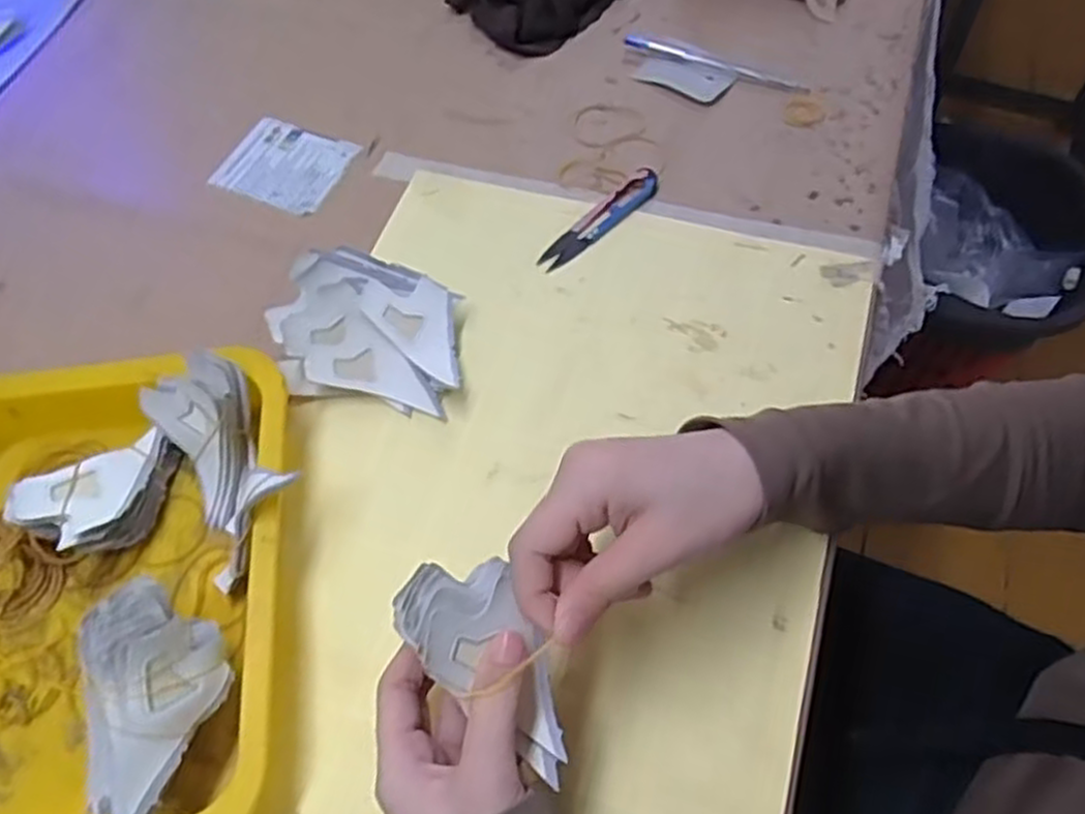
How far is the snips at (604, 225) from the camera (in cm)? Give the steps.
Opposite edges: (539, 266), (655, 171)
Actual span ~ 10.0 cm
Apparent span = sqrt((655 - 539)**2 + (266 - 171)**2) = 150 px
Focal length ~ 810 px
Depth = focal length * actual span / apparent span = 810 * 10.0 / 150 = 54.0 cm
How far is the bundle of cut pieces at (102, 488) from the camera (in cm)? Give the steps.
Opposite edges: (6, 523), (180, 452)
Actual span ~ 10.2 cm
Apparent span = sqrt((180 - 6)**2 + (523 - 452)**2) = 188 px
Depth = focal length * actual span / apparent span = 810 * 10.2 / 188 = 43.9 cm
